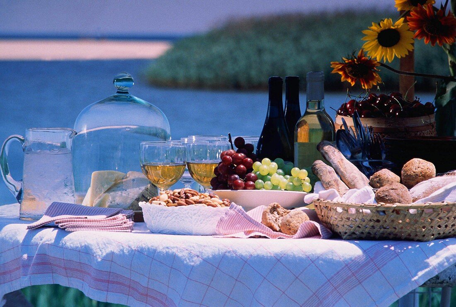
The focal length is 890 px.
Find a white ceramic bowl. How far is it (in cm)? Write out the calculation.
Location: (262, 197)
Edges: (213, 191), (303, 200)
Size in the image = √((303 − 213)² + (200 − 191)²) = 90 px
Actual size ≈ 16.2 cm
Distance = focal length × actual size / size in the image = 890 × 16.2 / 90 = 160.2 cm
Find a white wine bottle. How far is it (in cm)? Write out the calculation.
Location: (312, 123)
Edges: (306, 168), (319, 71)
Size in the image = √((319 − 306)² + (168 − 71)²) = 98 px
Actual size ≈ 18.4 cm
Distance = focal length × actual size / size in the image = 890 × 18.4 / 98 = 167.1 cm
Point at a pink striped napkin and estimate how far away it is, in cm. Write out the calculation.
Location: (255, 228)
Edges: (218, 221), (331, 232)
Size in the image = √((331 − 218)² + (232 − 221)²) = 114 px
Actual size ≈ 18.7 cm
Distance = focal length × actual size / size in the image = 890 × 18.7 / 114 = 146.0 cm
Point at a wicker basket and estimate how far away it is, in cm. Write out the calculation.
Location: (396, 126)
Edges: (334, 123), (435, 128)
Size in the image = √((435 − 334)² + (128 − 123)²) = 101 px
Actual size ≈ 19.6 cm
Distance = focal length × actual size / size in the image = 890 × 19.6 / 101 = 172.7 cm
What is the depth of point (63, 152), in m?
1.615
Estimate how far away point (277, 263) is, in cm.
137.5
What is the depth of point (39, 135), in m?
1.615
